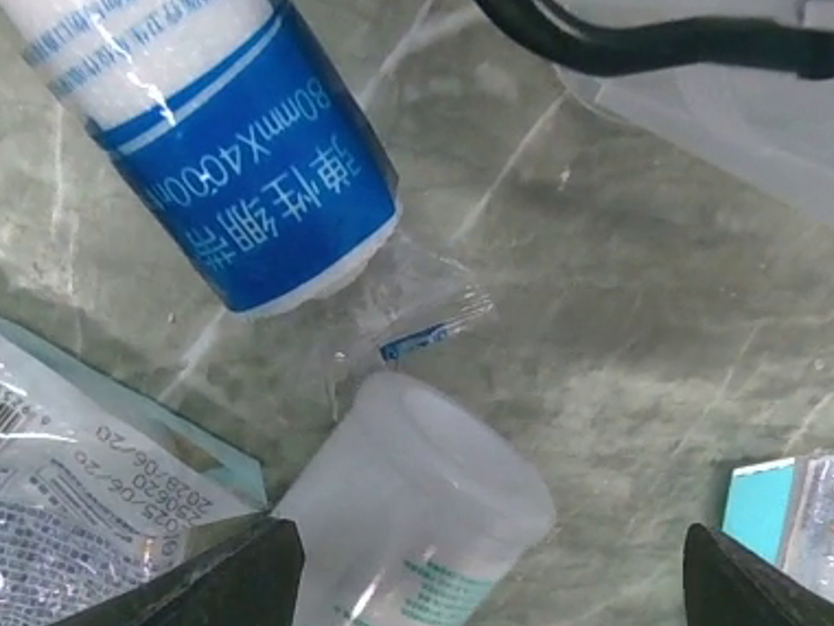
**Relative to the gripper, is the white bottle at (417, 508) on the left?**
yes

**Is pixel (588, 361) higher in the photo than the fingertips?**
Yes.

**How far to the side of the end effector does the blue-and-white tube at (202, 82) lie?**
Roughly 47 millimetres left.

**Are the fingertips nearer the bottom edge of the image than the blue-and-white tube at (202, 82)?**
Yes.

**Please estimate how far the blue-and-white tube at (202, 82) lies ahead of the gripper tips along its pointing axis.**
About 32 millimetres.

